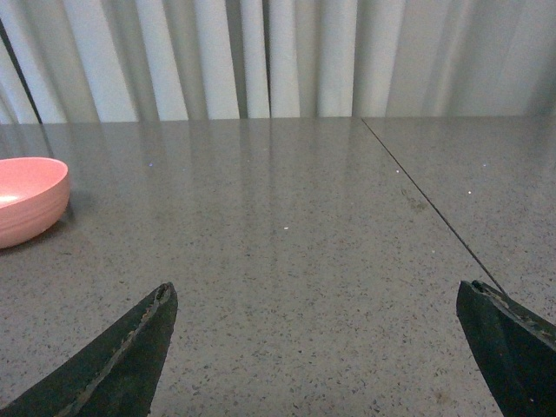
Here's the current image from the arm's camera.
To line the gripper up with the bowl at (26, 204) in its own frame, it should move 0.224 m to the left and 0.071 m down.
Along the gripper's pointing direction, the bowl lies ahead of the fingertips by 0.181 m.
